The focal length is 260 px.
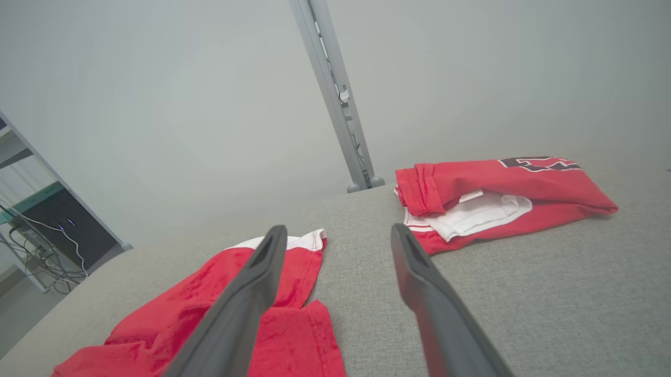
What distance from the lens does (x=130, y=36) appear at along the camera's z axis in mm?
587

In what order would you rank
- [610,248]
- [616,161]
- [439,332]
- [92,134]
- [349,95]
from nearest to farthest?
[439,332], [610,248], [616,161], [349,95], [92,134]

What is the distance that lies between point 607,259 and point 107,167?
114.9 cm

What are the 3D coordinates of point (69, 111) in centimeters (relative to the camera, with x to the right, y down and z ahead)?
(-75.8, -28.0, 69.9)

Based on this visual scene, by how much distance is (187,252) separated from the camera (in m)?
0.474

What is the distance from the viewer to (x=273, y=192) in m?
0.804

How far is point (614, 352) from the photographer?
15.8cm

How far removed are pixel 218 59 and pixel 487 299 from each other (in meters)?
0.714

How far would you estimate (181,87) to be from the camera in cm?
64.9

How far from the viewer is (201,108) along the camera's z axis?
0.676 metres

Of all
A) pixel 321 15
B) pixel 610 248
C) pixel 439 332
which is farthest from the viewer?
pixel 321 15

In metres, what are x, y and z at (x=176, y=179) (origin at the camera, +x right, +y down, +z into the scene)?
(-0.501, -0.095, 0.810)

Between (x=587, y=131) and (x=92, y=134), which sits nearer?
(x=587, y=131)

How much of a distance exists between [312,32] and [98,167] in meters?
0.797

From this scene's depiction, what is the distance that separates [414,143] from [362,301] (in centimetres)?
54.6

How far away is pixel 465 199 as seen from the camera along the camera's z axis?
0.918 ft

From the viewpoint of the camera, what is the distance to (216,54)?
60.1 cm

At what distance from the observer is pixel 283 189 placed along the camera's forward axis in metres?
0.794

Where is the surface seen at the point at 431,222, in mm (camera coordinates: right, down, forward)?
(112, 15, 297)

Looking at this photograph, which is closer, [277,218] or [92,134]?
[277,218]

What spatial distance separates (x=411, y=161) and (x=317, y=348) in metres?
0.608

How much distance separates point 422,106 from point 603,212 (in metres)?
0.473

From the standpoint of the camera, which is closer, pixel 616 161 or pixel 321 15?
pixel 616 161
